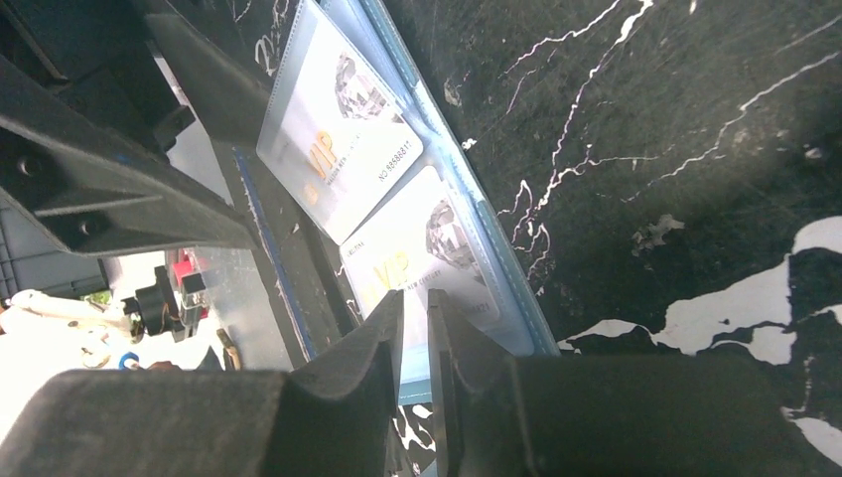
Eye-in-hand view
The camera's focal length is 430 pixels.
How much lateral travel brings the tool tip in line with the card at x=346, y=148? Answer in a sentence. The lateral move that lines the hand up with the card at x=346, y=148 is 2.7 centimeters to the left.
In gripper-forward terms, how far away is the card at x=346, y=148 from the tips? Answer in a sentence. The approach depth from the fingertips to the card at x=346, y=148 is about 5.5 centimeters.
